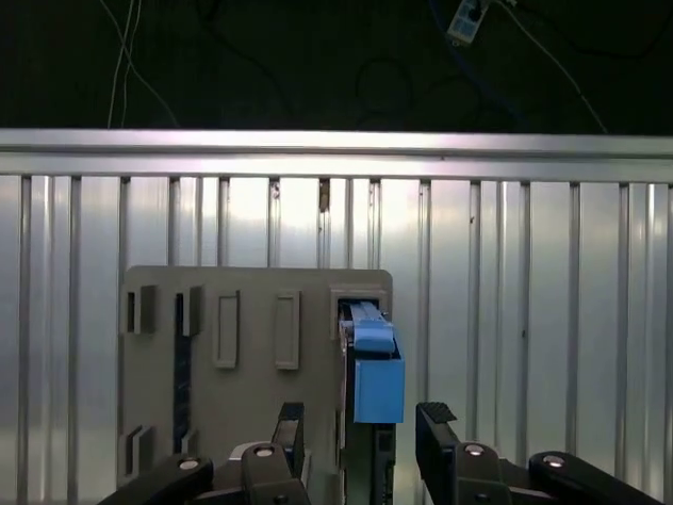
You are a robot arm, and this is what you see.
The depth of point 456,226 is 13 inches.
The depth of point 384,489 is 7 inches.
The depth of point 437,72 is 46 inches.
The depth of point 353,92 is 46 inches.
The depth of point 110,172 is 13 inches.
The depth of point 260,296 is 13 inches.
